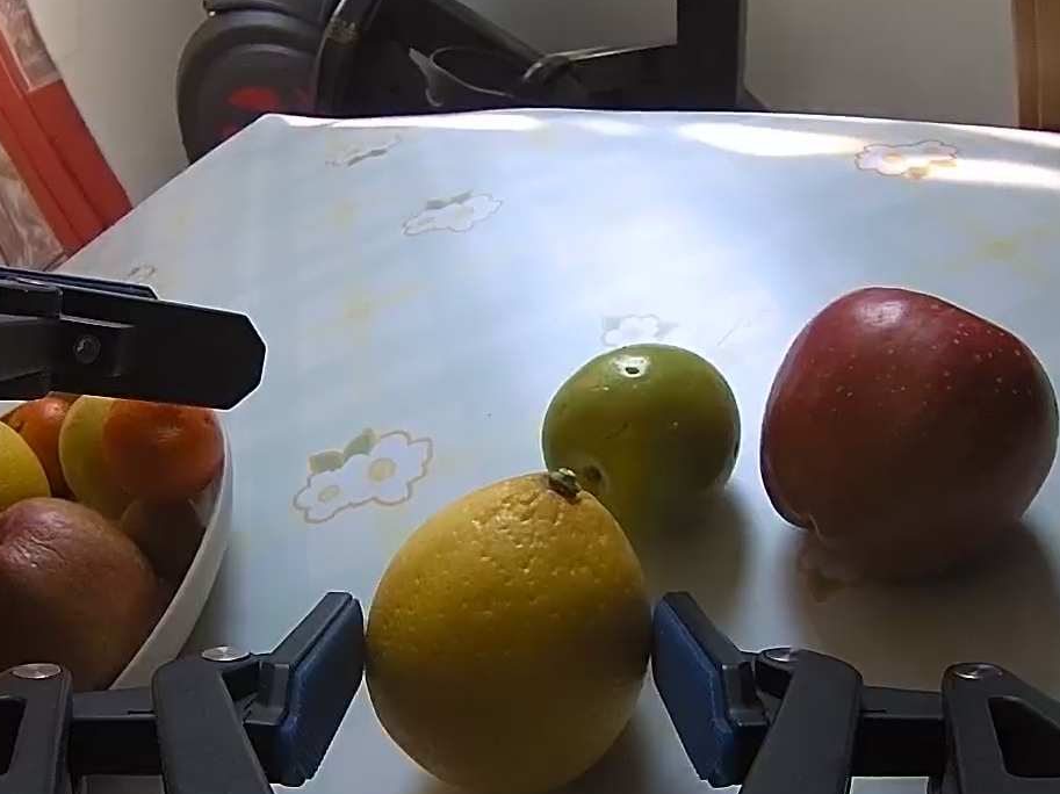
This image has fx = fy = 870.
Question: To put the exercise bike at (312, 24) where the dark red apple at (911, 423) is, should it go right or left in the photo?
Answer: right

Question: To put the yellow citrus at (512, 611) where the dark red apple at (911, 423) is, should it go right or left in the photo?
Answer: right

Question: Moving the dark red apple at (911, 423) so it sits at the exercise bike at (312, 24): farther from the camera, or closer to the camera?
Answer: farther

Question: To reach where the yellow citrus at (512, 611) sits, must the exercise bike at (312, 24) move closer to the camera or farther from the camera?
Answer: closer

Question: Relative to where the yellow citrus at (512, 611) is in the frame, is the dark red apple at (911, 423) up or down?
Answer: up

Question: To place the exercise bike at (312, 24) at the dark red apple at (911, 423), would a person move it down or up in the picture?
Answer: down

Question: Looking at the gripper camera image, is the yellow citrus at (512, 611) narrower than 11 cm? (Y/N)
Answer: Y.

